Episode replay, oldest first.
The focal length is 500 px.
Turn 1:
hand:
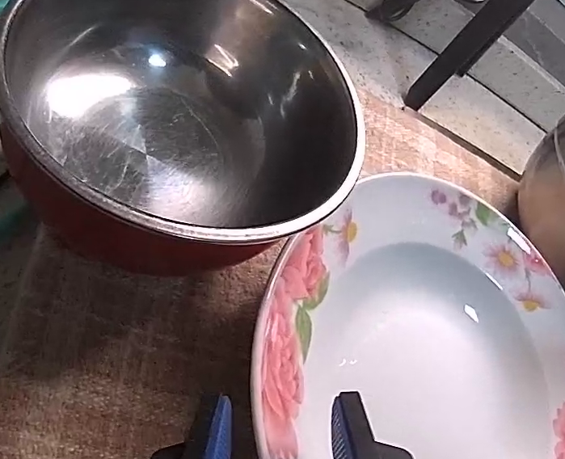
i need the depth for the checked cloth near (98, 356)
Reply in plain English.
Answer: Relative to the camera, the checked cloth near (98, 356) sits at a depth of 13.6 cm.
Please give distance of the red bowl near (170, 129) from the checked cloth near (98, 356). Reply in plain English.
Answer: Measured in 3D, the distance from the red bowl near (170, 129) to the checked cloth near (98, 356) is 7.7 cm.
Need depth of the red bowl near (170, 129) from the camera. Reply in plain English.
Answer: By my estimate, the red bowl near (170, 129) is 16.2 cm from the camera.
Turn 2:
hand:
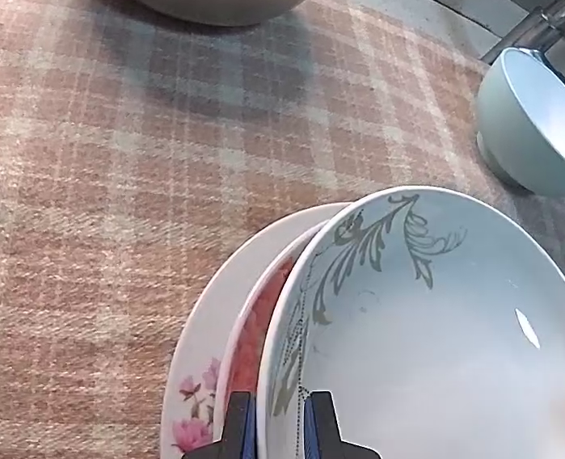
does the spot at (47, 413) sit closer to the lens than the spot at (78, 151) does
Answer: yes
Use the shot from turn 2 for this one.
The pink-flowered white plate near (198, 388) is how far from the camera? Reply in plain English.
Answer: Looking through the camera, the pink-flowered white plate near (198, 388) is about 14.4 cm away.
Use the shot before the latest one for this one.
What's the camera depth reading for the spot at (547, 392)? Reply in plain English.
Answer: Seen from the camera, the spot at (547, 392) lies at a depth of 19.8 cm.
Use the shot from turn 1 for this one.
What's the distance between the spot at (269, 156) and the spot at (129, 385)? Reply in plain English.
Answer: The spot at (269, 156) and the spot at (129, 385) are 8.6 cm apart.
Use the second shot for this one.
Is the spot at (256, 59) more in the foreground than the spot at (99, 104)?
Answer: no
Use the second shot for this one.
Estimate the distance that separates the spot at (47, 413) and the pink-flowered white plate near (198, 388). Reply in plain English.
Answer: In the real scene, the spot at (47, 413) and the pink-flowered white plate near (198, 388) are separated by 5.3 cm, point to point.
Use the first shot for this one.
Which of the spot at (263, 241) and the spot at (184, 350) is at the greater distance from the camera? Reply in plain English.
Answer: Of the spot at (263, 241) and the spot at (184, 350), the more distant from the viewpoint is the spot at (184, 350).
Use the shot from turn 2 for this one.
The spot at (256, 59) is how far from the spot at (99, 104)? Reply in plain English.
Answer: The actual distance between the spot at (99, 104) and the spot at (256, 59) is close to 9.5 cm.
